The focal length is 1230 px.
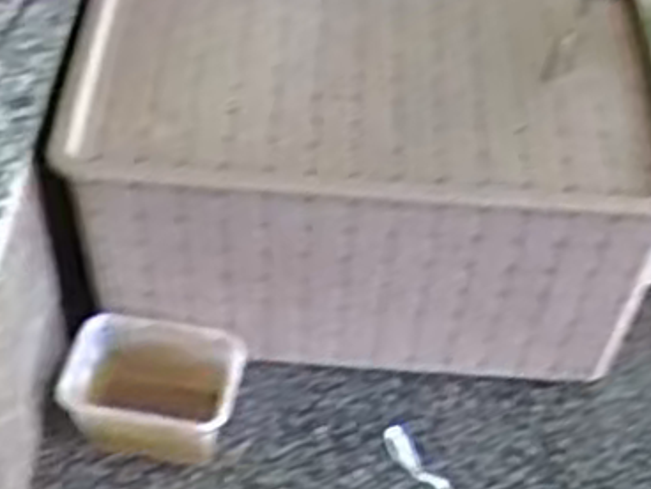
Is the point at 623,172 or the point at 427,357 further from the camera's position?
the point at 427,357

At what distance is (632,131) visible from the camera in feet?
2.570

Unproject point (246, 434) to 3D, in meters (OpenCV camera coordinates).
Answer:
(-0.052, 0.126, 0.812)

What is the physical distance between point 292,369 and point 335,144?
0.577ft

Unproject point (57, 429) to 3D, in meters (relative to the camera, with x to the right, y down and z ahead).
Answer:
(-0.175, 0.121, 0.797)

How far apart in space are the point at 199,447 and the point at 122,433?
49 mm

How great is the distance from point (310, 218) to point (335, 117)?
7.6 cm

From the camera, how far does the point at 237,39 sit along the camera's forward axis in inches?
33.14

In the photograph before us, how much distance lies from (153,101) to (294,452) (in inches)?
9.62

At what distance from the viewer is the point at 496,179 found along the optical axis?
74.9cm

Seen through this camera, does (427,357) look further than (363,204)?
Yes

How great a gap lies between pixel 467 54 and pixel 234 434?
304mm

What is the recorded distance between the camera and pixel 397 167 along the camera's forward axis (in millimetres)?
754

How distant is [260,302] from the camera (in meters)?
0.808

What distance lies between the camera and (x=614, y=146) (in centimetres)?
77.5

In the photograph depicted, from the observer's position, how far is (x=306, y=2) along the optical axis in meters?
0.883

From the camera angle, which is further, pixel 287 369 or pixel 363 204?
pixel 287 369

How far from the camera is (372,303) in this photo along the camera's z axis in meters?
0.804

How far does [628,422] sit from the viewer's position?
2.730ft

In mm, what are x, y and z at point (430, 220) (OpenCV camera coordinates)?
(64, -14, 749)

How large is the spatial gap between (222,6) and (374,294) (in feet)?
0.769
